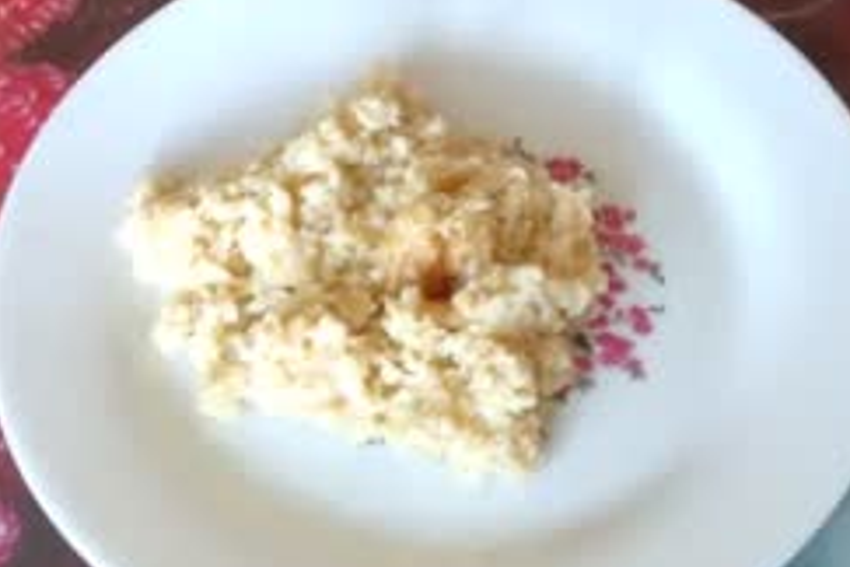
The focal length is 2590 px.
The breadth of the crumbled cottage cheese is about 10.1 cm.
